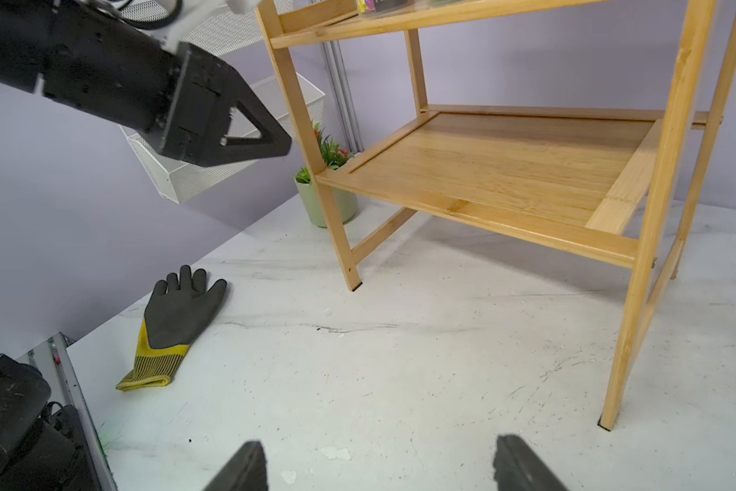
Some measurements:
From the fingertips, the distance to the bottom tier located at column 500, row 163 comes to 327 millimetres.
